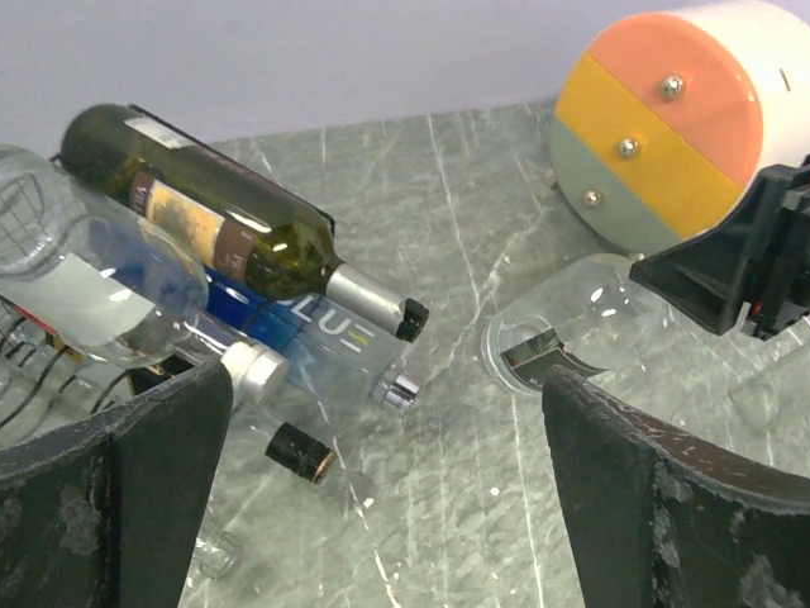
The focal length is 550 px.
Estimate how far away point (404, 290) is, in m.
0.580
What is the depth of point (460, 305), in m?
0.584
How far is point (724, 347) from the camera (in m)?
0.625
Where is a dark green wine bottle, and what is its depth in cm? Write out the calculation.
Position in the image: (257, 234)
Edges: (69, 128), (422, 326)
Apparent span = sqrt((422 - 69)^2 + (326 - 128)^2) = 405 px
True span: about 29.5 cm
Depth = focal length * true span / apparent span = 550 * 29.5 / 405 = 40.1 cm
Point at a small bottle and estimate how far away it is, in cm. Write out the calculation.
Position in the image: (27, 231)
Edges: (66, 343), (147, 221)
Apparent span = sqrt((147 - 66)^2 + (343 - 221)^2) = 146 px
True span: about 9.0 cm
Depth = focal length * true span / apparent span = 550 * 9.0 / 146 = 33.9 cm
